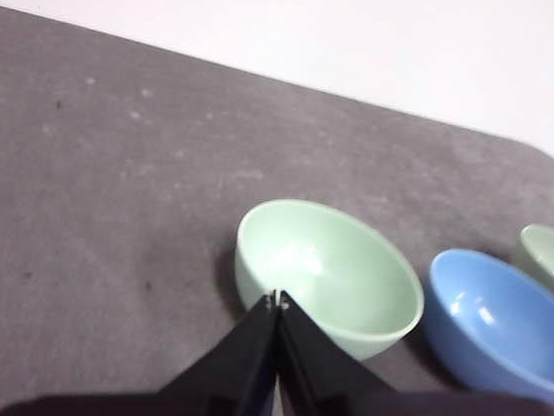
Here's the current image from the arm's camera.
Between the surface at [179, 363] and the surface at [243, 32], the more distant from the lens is the surface at [243, 32].
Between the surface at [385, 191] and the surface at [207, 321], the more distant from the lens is the surface at [385, 191].
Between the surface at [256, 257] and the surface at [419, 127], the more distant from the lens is the surface at [419, 127].
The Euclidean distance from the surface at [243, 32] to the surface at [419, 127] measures 0.392 m.
